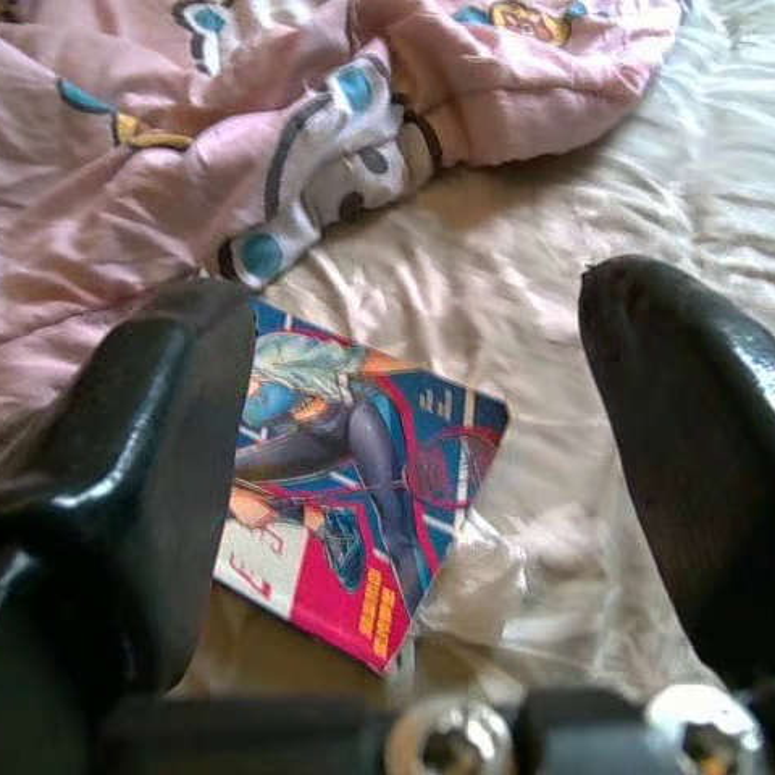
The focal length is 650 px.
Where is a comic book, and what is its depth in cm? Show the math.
Position in the image: (364, 452)
Opposite edges: (275, 612), (383, 354)
Size in the image = sqrt((383 - 275)^2 + (612 - 354)^2) = 280 px
Actual size ≈ 14.7 cm
Distance = focal length * actual size / size in the image = 650 * 14.7 / 280 = 34.1 cm
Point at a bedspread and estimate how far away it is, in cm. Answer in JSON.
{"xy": [769, 170], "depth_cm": 51.2}
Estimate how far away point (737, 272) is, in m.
0.446
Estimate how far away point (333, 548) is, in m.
0.313
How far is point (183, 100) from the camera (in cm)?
42.4
